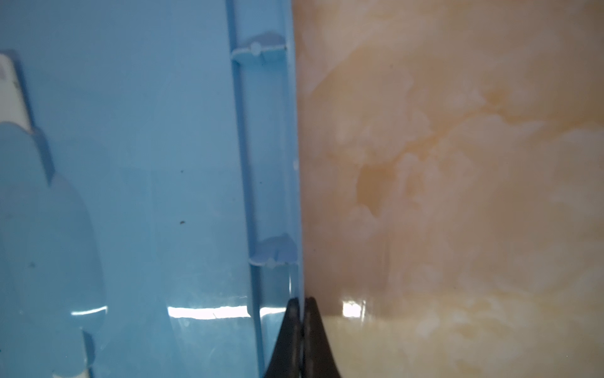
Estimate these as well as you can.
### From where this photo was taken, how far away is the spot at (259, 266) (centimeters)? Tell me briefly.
Looking through the camera, the spot at (259, 266) is about 9.7 centimeters away.

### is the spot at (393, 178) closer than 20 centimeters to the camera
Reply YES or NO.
YES

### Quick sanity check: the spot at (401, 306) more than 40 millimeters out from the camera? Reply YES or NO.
YES

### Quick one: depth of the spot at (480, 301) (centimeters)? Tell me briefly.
The depth of the spot at (480, 301) is 9.4 centimeters.

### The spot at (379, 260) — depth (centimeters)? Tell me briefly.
The z-distance from the camera to the spot at (379, 260) is 9.4 centimeters.

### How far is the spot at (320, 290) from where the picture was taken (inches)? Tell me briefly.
The spot at (320, 290) sits 3.9 inches from the camera.

